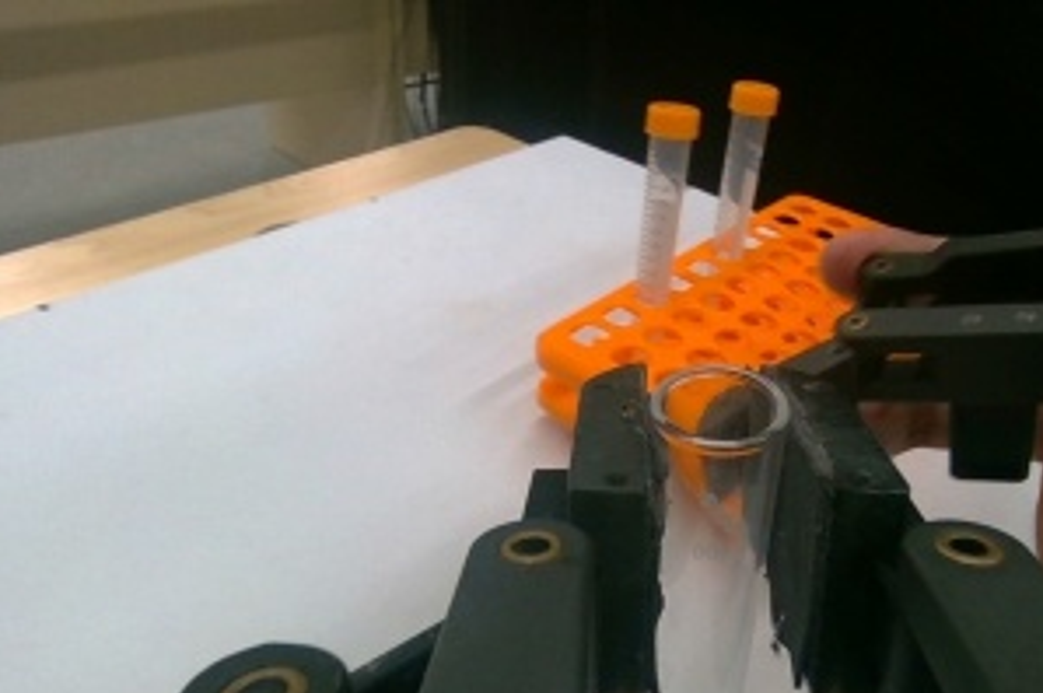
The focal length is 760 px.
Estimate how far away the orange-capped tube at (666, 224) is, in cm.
32.1
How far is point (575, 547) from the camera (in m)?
0.074
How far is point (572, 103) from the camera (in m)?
1.426
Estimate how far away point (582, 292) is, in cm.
43.8
